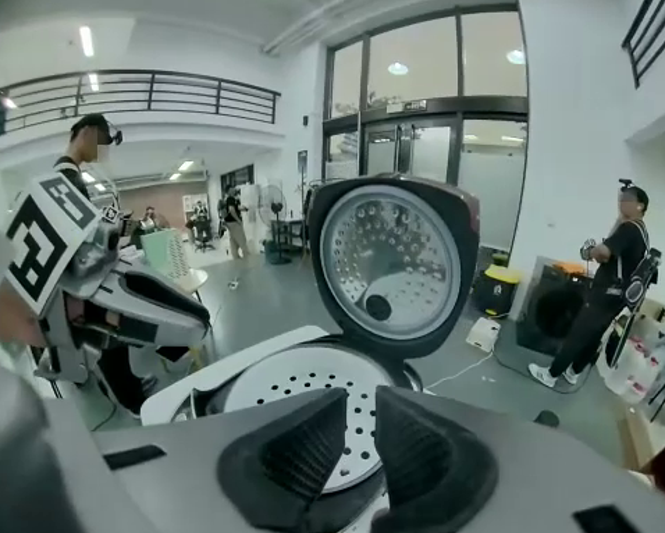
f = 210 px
The estimated depth of the point at 221,191 from the camera is 6.34 metres.
From where the picture was taken, the point at 362,409 is about 0.27 metres away.
Comparing how far the point at 399,283 and the point at 487,295 are from the camera, the farther is the point at 487,295.
Between the point at 281,146 and the point at 483,258, the one more in the foreground is the point at 483,258.
